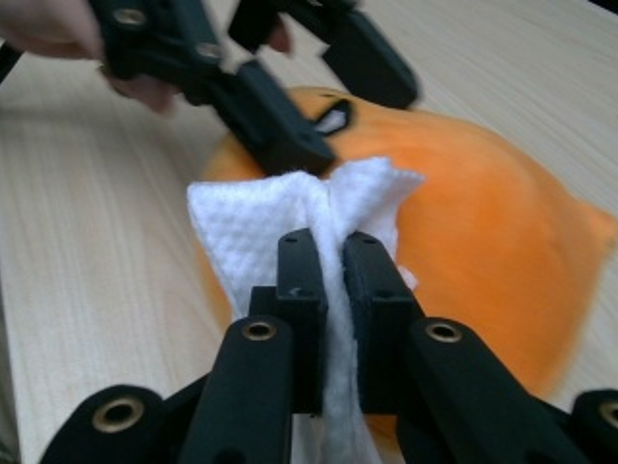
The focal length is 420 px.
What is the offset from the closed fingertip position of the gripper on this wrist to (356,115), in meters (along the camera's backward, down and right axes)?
(-0.038, -0.050, 0.015)

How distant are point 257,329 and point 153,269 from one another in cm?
14.5

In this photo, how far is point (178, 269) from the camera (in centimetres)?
20.0

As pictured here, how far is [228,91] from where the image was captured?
0.12 m

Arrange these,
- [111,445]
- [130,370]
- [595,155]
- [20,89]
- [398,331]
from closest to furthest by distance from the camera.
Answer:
[111,445] < [398,331] < [130,370] < [20,89] < [595,155]

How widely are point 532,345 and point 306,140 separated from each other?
0.07 meters

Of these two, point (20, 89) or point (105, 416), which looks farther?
point (20, 89)

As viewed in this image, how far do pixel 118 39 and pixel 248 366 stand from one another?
0.11m

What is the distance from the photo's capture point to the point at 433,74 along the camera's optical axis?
346 millimetres

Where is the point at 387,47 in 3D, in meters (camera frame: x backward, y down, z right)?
(-0.158, -0.069, 0.029)

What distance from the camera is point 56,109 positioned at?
26.6cm

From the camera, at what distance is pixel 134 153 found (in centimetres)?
24.8

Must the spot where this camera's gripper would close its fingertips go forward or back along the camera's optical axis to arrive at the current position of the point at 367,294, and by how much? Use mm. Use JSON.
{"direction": "back", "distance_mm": 40}

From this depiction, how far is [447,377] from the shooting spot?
58 mm

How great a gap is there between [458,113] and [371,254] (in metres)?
0.26

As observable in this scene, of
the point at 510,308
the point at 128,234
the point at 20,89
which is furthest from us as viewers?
the point at 20,89

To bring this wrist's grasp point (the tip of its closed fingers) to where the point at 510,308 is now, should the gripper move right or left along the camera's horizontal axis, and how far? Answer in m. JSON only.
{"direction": "right", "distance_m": 0.045}

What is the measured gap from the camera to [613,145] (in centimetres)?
30.7

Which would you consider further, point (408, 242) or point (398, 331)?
point (408, 242)

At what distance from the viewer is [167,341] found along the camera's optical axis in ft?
0.58

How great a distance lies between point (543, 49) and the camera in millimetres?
397

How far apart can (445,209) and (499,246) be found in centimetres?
1.5

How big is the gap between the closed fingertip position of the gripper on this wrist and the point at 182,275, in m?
0.11

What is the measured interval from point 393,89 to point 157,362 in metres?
0.14

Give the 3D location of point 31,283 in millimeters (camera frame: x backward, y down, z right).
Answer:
(-186, 24, -129)

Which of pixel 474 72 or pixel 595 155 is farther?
pixel 474 72

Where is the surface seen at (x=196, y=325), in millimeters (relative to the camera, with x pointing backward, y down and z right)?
(-183, 42, -50)
